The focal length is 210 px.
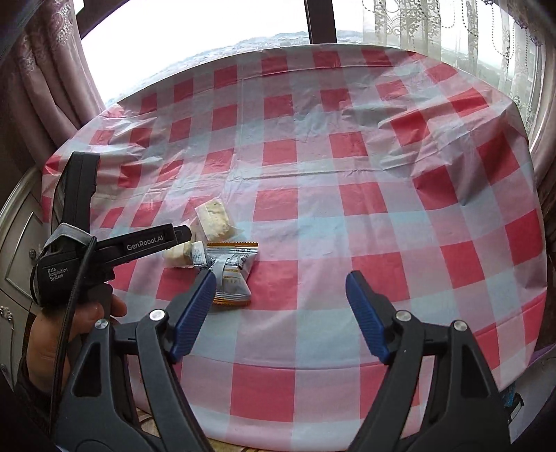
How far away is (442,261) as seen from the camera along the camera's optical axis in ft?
0.606

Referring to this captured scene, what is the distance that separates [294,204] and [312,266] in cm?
8.9

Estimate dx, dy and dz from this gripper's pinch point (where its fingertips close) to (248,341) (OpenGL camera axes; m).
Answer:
(-0.032, -0.080, -0.043)

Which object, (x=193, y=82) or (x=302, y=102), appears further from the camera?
(x=193, y=82)

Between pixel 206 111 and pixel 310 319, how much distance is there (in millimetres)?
435

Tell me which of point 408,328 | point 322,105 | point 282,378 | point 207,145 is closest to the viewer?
point 408,328

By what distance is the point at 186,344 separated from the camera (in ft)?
0.212

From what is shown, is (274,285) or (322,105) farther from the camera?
(322,105)

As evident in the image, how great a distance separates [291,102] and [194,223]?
0.285 meters

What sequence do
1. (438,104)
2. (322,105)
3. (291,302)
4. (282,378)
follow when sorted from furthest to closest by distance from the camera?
(322,105), (438,104), (291,302), (282,378)

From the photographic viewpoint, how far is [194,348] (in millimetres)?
170

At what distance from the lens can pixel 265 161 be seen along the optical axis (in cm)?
33.6

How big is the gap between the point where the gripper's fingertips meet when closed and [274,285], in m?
0.085

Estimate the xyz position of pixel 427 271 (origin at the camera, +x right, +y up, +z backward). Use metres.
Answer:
(0.154, -0.058, -0.184)

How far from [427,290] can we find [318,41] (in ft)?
2.166

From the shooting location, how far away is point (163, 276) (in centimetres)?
23.1

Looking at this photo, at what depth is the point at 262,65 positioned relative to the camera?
0.380 m

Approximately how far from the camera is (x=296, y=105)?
0.367 m

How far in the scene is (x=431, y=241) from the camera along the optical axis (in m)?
0.203

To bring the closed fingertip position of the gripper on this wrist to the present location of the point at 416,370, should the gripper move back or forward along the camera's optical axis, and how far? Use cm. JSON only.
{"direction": "back", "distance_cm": 8.7}

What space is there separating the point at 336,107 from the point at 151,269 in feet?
1.313

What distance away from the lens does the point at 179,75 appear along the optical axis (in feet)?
1.329

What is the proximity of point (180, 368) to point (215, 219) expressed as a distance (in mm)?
180

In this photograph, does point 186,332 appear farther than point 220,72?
No

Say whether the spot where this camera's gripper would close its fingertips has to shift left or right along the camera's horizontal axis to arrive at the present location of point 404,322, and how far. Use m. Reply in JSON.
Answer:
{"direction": "right", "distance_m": 0.047}

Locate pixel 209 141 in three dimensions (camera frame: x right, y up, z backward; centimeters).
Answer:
(-14.3, 14.8, -38.9)

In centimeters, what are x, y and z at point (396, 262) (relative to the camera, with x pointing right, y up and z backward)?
(12.1, -4.9, -19.9)
